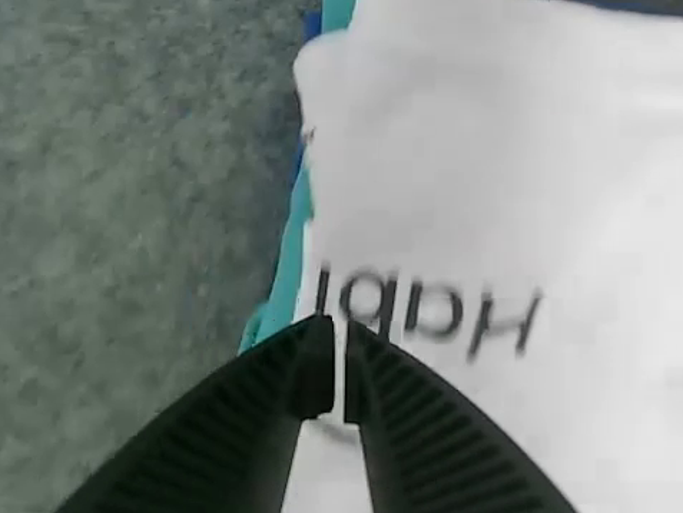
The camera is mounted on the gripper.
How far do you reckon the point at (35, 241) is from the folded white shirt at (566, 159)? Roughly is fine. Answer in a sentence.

distance from the point at (35, 241) to the folded white shirt at (566, 159) is roughly 177 millimetres

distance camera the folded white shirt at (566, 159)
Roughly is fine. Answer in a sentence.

Relative to the camera, the folded white shirt at (566, 159) sits at a depth of 144 millimetres.

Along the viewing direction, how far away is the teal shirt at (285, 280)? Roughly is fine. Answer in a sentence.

Looking through the camera, the teal shirt at (285, 280) is about 180 millimetres away.

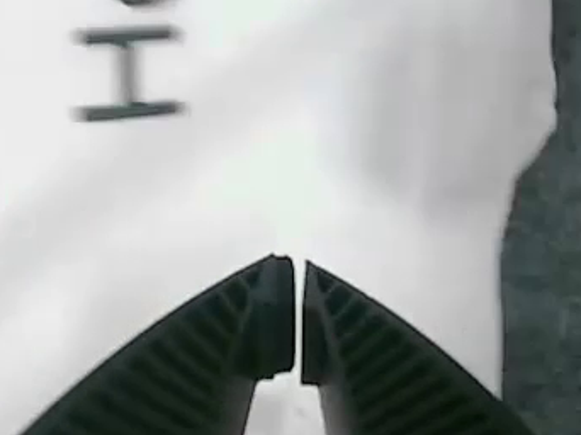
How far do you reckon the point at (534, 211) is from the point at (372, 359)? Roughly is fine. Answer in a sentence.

distance from the point at (534, 211) to the point at (372, 359) is roughly 76 millimetres

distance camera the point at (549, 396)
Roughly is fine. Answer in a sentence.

Relative to the camera, the point at (549, 396) sits at a depth of 185 millimetres.

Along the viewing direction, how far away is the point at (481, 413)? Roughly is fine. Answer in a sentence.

Looking through the camera, the point at (481, 413) is about 94 millimetres away.

